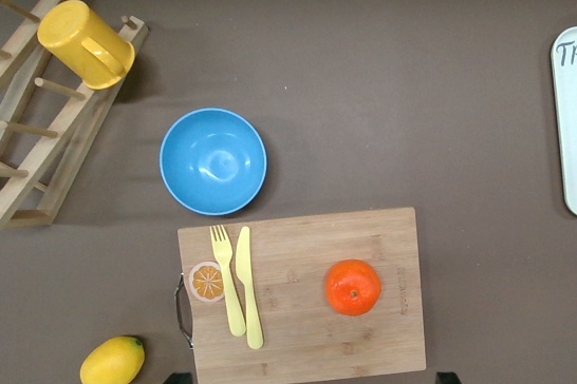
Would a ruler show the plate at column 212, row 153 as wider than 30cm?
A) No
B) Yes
A
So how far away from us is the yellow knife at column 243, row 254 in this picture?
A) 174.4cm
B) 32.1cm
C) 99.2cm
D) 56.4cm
D
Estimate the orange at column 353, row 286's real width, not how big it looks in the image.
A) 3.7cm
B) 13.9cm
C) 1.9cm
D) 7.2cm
D
